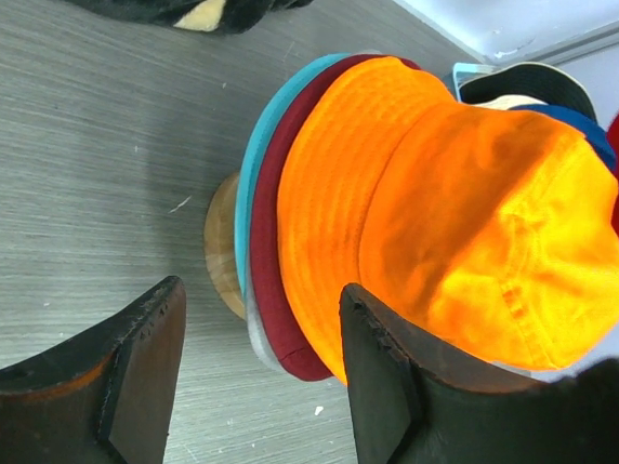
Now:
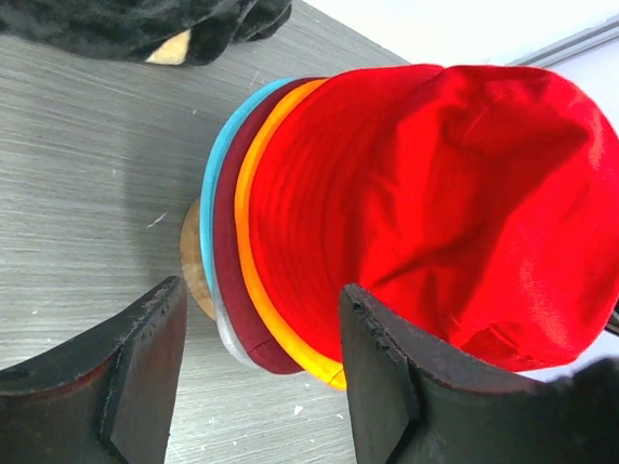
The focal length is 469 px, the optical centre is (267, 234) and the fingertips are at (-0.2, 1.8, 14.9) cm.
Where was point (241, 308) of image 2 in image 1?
[275, 308]
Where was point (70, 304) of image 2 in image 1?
[85, 295]
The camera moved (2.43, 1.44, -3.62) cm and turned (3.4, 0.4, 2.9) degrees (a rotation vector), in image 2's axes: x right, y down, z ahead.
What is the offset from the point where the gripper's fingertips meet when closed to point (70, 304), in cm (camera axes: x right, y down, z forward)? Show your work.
In image 1: (85, 295)
Lens distortion: small
Without the rotation = (85, 295) rotated by (-3.4, -0.4, -2.9) degrees = (83, 333)
Parallax in y = 333 − 304 = 29 px
Pixels from centre = 333 − 234 = 99 px
Depth = (focal length × move down − pixels from centre × move ahead) / parallax = (469 × 1.44 − 99 × (-3.62)) / 29 = (675.36 − (-358.38)) / 29 = 1033.74 / 29 = 35.6 cm
Right of the camera = (x − centre x) × depth / focal length = (70 − 267) × 35.6 / 469 = -15.0 cm
Down from the camera = (y − centre y) × depth / focal length = (304 − 234) × 35.6 / 469 = 5.3 cm
Offset = (right, down, depth) − fingertips = (-15.0, 5.3, 35.6) − (-0.2, 1.8, 14.9) = (-14.8, 3.5, 20.7) cm
Between the fingers? no
